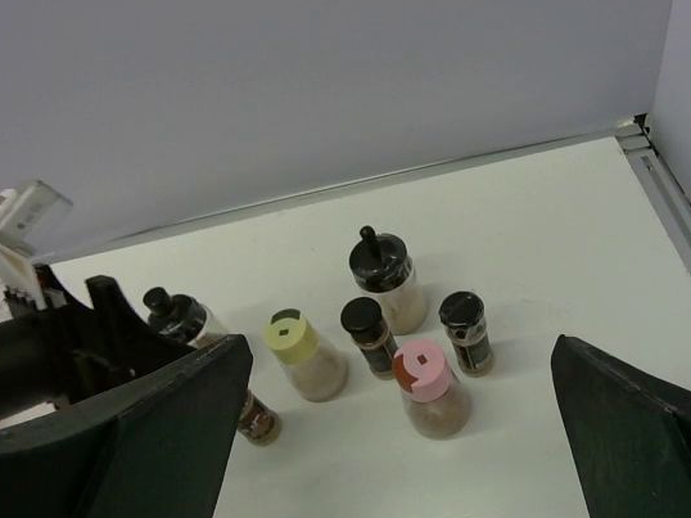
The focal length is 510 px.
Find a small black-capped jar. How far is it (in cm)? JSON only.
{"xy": [364, 321], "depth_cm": 47.7}
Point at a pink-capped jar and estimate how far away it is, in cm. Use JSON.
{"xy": [434, 397], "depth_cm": 44.0}
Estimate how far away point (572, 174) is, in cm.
66.8
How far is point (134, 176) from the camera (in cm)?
74.6
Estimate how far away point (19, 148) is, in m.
0.691
